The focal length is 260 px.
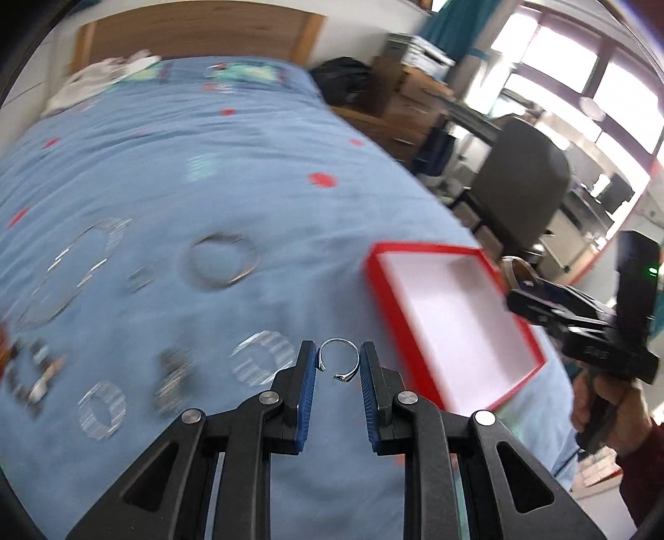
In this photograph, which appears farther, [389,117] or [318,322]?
[389,117]

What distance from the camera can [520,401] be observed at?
0.239 metres

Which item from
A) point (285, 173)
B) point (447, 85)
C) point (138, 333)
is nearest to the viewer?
point (138, 333)

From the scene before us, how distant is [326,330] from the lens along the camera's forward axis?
0.223m

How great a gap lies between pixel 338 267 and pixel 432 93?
162.1cm

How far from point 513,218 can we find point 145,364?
1135 mm

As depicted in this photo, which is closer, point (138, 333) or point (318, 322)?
point (138, 333)

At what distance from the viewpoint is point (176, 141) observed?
1.149 feet

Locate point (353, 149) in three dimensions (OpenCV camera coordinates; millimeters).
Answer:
(41, -324, 563)

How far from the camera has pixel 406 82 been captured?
44.76 inches

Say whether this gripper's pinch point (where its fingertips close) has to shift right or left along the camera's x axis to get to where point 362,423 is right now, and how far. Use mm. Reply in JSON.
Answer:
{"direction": "right", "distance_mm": 20}

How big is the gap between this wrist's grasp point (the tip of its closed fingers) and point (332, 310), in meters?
0.110

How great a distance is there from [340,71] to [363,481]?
1.709 meters

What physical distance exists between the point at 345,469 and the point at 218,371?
119 mm

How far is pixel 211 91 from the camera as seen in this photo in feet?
2.015

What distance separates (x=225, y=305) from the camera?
0.205 meters

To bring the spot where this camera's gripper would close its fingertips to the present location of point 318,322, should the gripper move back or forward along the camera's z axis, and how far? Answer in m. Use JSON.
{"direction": "forward", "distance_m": 0.096}

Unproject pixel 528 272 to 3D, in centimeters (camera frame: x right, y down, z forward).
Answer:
(19.1, -1.1, 20.3)

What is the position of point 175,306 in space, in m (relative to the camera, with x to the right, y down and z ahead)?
(-0.138, 0.020, 0.186)

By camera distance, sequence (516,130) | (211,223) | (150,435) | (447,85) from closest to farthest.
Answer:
(150,435) < (211,223) < (516,130) < (447,85)

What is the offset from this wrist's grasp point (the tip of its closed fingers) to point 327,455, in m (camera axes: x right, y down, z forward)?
(-0.007, 0.089, 0.023)

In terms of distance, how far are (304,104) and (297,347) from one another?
911 mm

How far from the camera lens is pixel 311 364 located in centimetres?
10.3

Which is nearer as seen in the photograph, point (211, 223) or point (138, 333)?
point (138, 333)

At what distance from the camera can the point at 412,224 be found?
39.4cm

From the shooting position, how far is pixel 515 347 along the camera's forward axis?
0.931 feet

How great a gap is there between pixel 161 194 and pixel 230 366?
246 mm
